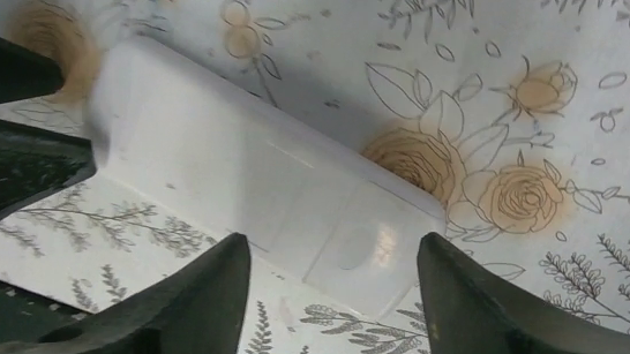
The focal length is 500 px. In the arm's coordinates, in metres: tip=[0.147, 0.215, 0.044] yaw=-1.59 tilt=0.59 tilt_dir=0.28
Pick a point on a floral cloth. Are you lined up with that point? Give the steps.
Floral cloth: pixel (553, 51)
Going straight down, the gripper lands at: (348, 211)
Gap right in the image ≈ 0.065 m
Gap up in the image ≈ 0.054 m
Image right, in the arm's axes = (cos(yaw), sin(yaw)) = (cos(-1.59), sin(-1.59)) = (-0.019, -1.000)
Image up, in the arm's axes = (-sin(yaw), cos(yaw)) = (1.000, -0.019)
Move = gap right × image right + gap up × image up = 0.065 × (-0.019, -1.000) + 0.054 × (1.000, -0.019) = (0.053, -0.066) m
New position = tip + move = (0.147, 0.215) + (0.053, -0.066) = (0.200, 0.149) m
Distance to move = √(0.053² + (-0.066)²) = 0.085 m
Lined up (within 0.02 m)? 0.085 ≥ 0.02, so no
